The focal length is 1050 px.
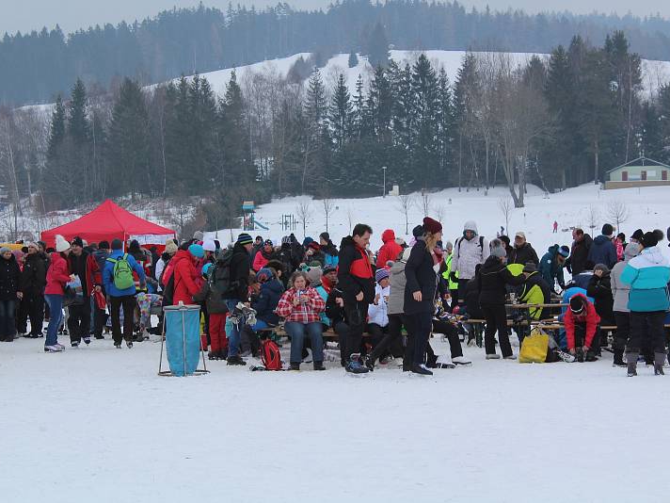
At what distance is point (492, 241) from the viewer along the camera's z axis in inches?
582

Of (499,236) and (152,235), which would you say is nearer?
(499,236)

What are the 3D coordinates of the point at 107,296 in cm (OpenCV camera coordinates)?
(-338, 66, 1553)

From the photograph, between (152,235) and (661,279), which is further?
(152,235)

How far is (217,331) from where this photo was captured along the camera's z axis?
529 inches

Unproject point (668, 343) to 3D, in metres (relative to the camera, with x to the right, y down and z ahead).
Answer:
(3.99, 1.10, 12.53)

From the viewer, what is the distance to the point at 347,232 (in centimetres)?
6775

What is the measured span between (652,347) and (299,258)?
10.6 meters

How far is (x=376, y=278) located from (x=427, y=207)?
62889mm

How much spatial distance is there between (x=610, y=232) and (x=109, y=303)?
8.31 meters

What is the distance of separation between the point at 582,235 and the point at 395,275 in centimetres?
649

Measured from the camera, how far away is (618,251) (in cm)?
1947

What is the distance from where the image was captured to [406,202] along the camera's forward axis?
3040 inches

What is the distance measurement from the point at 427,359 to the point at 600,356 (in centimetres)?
252

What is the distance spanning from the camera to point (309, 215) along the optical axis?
75.9m

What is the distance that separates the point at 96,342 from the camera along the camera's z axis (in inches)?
652

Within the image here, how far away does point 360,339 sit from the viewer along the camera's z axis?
39.2ft

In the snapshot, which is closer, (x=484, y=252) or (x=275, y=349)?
(x=275, y=349)

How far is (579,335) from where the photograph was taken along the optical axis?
12.7 meters

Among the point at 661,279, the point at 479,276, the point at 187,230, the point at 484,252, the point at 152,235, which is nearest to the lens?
the point at 661,279

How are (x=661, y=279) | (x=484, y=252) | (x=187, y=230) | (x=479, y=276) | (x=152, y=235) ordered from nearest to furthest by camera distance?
1. (x=661, y=279)
2. (x=479, y=276)
3. (x=484, y=252)
4. (x=152, y=235)
5. (x=187, y=230)

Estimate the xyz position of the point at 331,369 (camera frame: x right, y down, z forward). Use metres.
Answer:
(-0.04, 1.36, 12.02)

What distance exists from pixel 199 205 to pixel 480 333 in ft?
203
